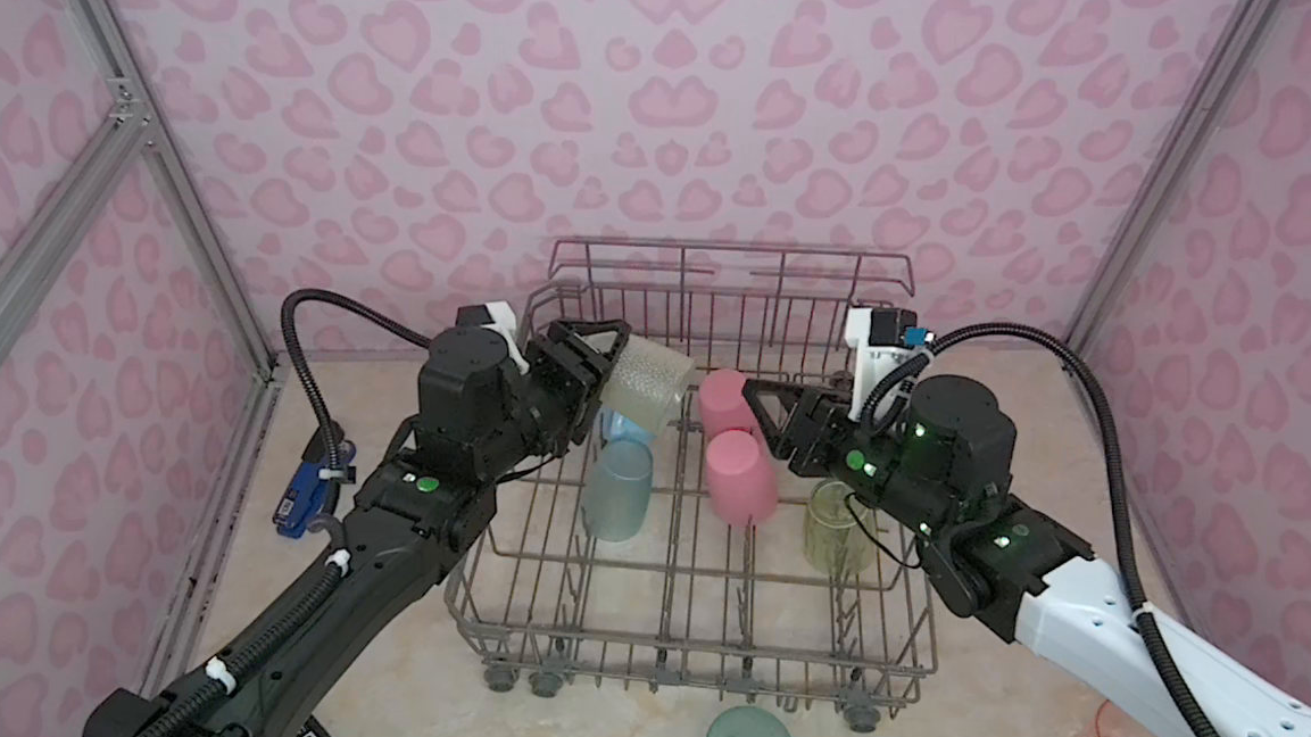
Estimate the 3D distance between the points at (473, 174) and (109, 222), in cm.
40.5
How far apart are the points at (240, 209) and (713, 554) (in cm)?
73.4
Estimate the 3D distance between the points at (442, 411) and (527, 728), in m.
0.436
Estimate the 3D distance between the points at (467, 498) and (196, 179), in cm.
70.1
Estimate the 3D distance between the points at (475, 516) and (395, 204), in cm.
61.5
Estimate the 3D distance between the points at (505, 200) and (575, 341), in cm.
45.1
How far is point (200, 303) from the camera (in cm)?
111.4
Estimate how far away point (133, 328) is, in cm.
97.3
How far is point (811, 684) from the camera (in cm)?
89.1
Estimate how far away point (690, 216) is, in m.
1.095
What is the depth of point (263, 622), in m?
0.491
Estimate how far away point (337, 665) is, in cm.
50.9
